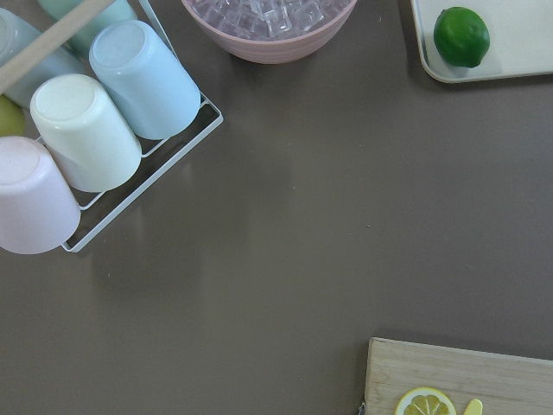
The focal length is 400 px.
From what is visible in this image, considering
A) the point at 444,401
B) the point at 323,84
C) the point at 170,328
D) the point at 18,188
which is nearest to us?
the point at 18,188

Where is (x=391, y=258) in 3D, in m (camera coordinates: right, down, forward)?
(0.122, 0.052, 0.427)

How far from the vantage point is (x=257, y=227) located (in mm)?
439

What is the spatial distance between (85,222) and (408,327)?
0.364 meters

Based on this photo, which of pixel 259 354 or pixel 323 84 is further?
pixel 323 84

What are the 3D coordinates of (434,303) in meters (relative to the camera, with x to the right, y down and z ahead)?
(0.163, 0.096, 0.416)

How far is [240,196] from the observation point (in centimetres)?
44.7

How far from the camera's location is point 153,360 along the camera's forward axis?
41.6cm

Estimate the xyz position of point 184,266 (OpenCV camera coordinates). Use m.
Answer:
(-0.100, 0.061, 0.434)

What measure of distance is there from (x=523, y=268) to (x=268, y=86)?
13.49 inches

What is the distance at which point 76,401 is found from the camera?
41.1 cm

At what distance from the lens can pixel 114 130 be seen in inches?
12.59

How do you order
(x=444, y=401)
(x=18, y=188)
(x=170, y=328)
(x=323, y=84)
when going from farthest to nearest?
(x=323, y=84), (x=170, y=328), (x=444, y=401), (x=18, y=188)

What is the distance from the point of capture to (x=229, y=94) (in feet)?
1.553

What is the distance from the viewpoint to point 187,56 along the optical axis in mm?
485

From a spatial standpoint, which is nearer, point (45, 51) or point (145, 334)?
point (45, 51)

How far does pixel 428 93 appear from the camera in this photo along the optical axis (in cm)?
46.3

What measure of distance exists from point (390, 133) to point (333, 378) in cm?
27.0

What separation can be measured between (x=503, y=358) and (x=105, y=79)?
1.423 ft

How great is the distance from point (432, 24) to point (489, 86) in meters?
0.100

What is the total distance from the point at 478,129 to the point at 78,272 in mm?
471

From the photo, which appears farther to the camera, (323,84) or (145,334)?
(323,84)

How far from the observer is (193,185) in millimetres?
452
